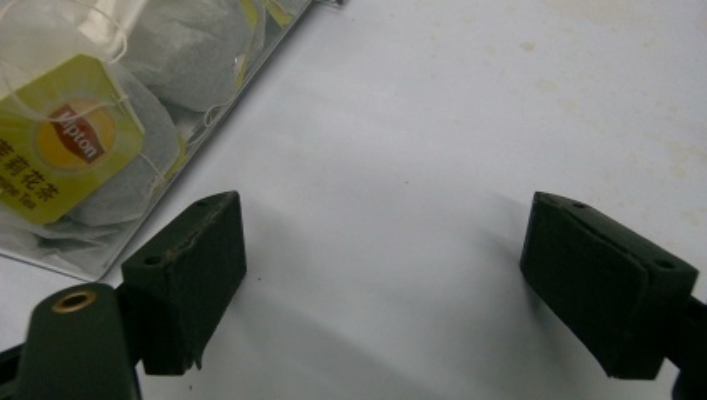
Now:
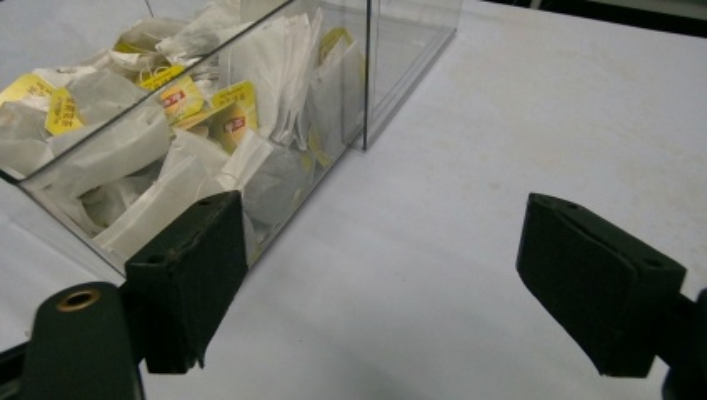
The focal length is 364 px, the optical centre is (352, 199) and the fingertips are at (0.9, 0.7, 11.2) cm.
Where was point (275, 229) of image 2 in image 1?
[211, 118]
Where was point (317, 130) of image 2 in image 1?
out of view
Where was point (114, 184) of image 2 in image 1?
out of view
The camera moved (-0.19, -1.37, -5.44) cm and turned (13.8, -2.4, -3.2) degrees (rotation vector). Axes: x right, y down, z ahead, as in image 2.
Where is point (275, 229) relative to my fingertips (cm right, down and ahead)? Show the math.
Match in image 1: (211, 118)
Lens distortion: small
Corrected for the turn = (211, 118) rotated by (-13.8, 2.4, 3.2) degrees = (234, 200)
Disparity in x = 234 - 275 = -41 px
Pixels from centre = 234 - 352 = -118 px
Depth = (focal length · move right - pixels from centre · move ahead) / disparity = (364 · (-0.19) - (-118) · (-5.44)) / (-41) = (-69.16 - 641.92) / (-41) = -711.08 / (-41) = 17.3 cm
Right of the camera = (x - centre x) · depth / focal length = (275 - 352) · 17.3 / 364 = -3.7 cm
Down from the camera = (y - centre y) · depth / focal length = (229 - 199) · 17.3 / 364 = 1.4 cm
Offset = (right, down, depth) - fingertips = (-3.7, 1.4, 17.3) - (0.9, 0.7, 11.2) = (-4.6, 0.7, 6.1) cm
Between the fingers? no
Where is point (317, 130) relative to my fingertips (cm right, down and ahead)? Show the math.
Match in image 1: out of view, so can't triangulate
Depth by eye ≈ 17.8 cm
Right of the camera = (x - centre x) · depth / focal length = (317 - 352) · 17.8 / 364 = -1.7 cm
Down from the camera = (y - centre y) · depth / focal length = (130 - 199) · 17.8 / 364 = -3.4 cm
Offset = (right, down, depth) - fingertips = (-1.7, -3.4, 17.8) - (0.9, 0.7, 11.2) = (-2.6, -4.1, 6.6) cm
Between the fingers? no
